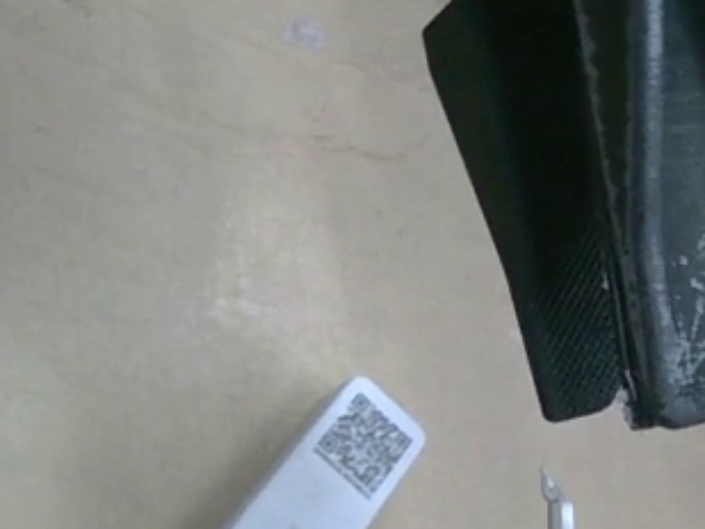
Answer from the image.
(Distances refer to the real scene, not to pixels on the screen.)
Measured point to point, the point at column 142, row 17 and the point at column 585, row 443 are 23.6 cm apart.
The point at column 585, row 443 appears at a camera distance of 40.9 cm.
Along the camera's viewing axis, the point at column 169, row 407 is 33.8 cm out.
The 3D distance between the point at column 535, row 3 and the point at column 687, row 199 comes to 5.9 cm.
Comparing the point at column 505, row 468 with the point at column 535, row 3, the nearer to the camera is the point at column 535, row 3.
